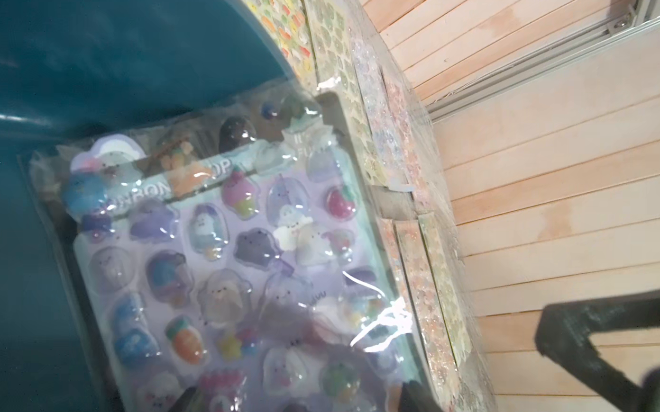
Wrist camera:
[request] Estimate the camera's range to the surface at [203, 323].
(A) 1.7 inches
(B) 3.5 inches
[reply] (B)
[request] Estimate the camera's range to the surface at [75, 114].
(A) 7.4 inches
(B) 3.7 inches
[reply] (B)
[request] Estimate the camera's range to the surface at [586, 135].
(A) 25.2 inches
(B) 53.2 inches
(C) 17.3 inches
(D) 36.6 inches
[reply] (A)
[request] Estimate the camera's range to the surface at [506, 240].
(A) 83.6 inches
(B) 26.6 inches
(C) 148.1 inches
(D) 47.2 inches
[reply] (B)
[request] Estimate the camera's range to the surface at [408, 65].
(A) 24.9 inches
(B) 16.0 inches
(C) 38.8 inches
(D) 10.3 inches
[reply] (A)
